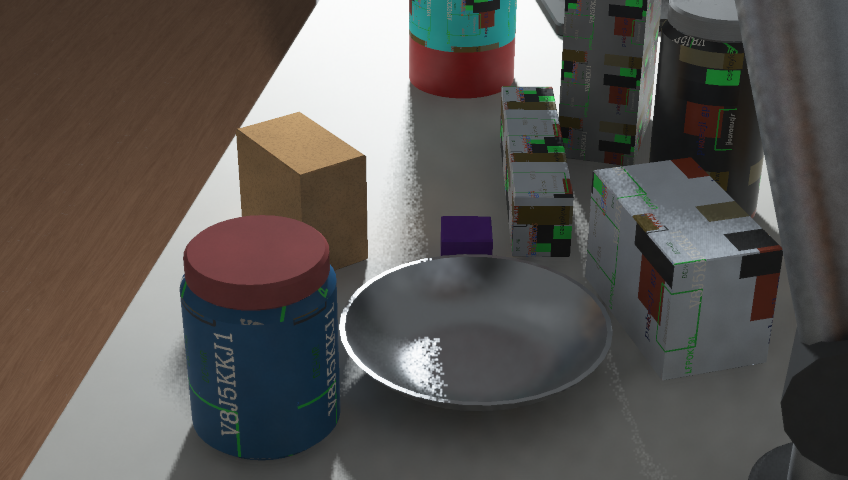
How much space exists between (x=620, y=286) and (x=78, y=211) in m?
1.961

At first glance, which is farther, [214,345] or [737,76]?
[737,76]

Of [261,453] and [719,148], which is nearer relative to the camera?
[261,453]

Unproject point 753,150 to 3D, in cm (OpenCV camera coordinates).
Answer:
(21.6, -5.9, 92.3)

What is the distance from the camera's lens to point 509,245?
0.938 m

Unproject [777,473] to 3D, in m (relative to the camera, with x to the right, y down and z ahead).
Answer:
(0.171, 0.113, 0.680)

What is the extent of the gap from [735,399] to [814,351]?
0.187m

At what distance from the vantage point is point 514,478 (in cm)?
73.0

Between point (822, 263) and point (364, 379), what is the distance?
0.993ft

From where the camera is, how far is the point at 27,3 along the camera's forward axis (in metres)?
3.598

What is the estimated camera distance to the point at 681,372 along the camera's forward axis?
2.642 feet

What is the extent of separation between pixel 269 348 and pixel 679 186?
0.286 m

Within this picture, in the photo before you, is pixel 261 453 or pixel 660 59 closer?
pixel 261 453

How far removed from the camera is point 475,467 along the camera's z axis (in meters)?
0.737

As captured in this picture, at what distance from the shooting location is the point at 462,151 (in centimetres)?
105.9

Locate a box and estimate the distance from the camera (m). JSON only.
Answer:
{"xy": [682, 267], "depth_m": 0.768}

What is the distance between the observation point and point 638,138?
104.6 cm

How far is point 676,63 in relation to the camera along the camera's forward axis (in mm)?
900
